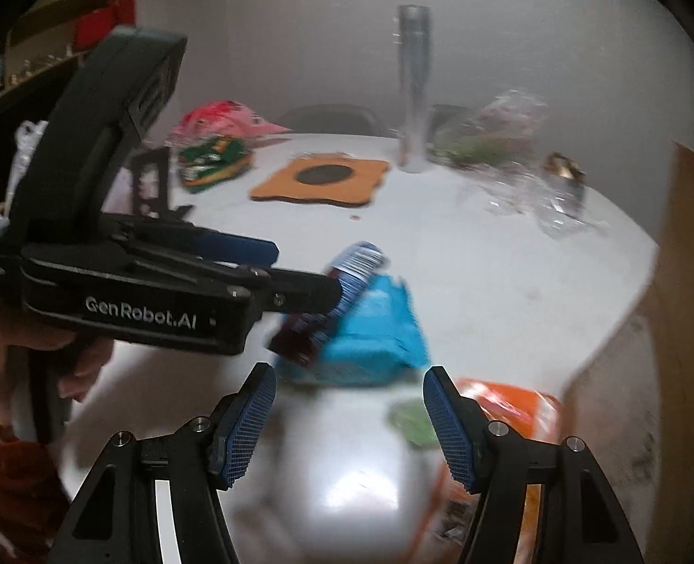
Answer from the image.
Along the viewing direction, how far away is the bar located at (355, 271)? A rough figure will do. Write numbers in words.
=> eighteen centimetres
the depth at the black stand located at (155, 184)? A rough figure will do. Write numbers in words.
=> thirty-one centimetres
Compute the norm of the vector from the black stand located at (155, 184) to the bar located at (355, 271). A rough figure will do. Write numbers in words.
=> thirty-two centimetres
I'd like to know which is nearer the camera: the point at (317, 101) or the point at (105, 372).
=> the point at (105, 372)
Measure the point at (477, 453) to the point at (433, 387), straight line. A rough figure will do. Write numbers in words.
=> four centimetres
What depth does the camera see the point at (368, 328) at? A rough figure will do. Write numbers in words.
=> sixteen centimetres
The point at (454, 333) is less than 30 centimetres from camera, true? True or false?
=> true
